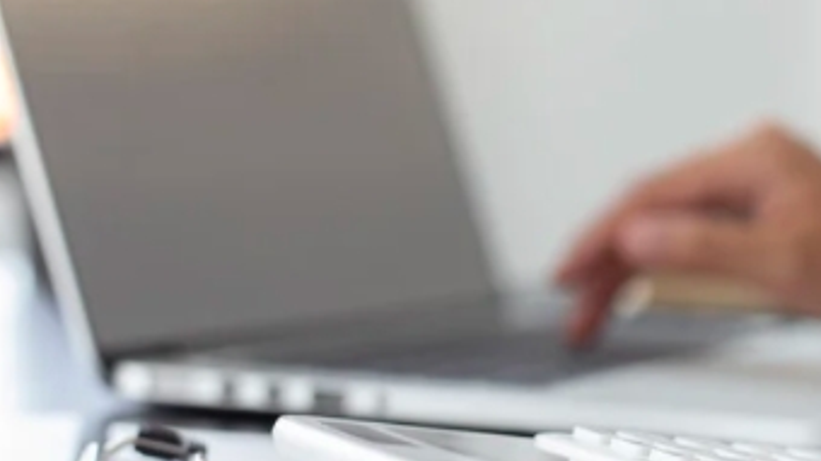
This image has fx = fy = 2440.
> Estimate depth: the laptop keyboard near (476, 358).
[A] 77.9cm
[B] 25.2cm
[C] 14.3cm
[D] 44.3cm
A
